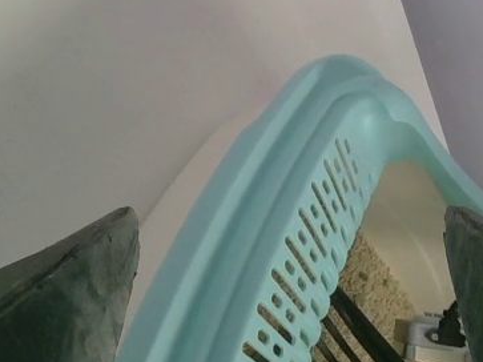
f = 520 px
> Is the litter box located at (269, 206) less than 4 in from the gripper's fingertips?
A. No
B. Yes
B.
